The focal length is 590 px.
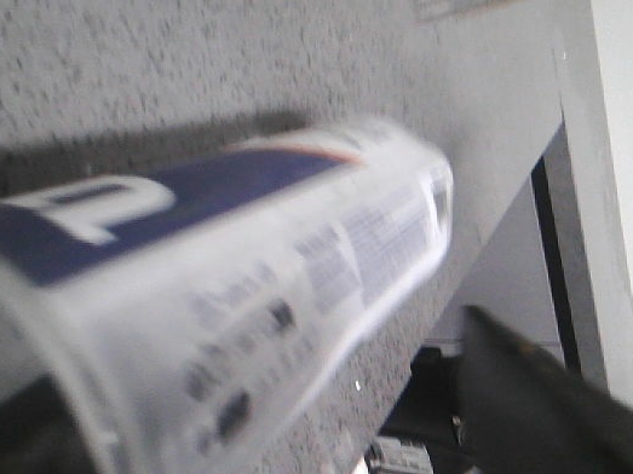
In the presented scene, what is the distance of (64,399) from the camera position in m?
0.086

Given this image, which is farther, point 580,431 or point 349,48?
point 349,48

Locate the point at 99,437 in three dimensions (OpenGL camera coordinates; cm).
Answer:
(-3.5, -3.2, -9.7)

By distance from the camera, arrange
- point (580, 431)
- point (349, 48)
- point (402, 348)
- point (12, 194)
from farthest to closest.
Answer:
point (402, 348) > point (349, 48) > point (12, 194) > point (580, 431)

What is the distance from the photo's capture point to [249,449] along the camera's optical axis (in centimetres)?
14.1

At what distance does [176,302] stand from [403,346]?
256 mm

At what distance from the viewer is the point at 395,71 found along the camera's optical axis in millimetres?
376

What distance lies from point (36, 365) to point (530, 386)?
10.9 cm

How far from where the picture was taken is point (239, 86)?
9.28 inches

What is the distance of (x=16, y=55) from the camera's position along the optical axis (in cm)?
15.6

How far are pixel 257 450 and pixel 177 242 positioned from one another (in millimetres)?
56

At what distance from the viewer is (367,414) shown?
31.1 centimetres

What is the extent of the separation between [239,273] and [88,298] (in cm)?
3.7

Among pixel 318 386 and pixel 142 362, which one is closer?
pixel 142 362

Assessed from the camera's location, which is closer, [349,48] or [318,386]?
[318,386]

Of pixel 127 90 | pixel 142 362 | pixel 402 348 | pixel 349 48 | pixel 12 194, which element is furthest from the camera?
pixel 402 348

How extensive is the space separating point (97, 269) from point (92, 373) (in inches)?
0.83

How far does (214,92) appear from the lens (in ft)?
0.730

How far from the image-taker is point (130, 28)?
0.623 feet

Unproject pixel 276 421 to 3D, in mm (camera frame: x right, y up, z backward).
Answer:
(-10, -46, -150)

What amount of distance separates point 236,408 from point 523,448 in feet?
0.205

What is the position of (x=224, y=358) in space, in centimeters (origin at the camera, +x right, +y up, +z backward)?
(-2.0, -2.6, -12.6)

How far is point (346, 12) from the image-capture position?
32.0 centimetres
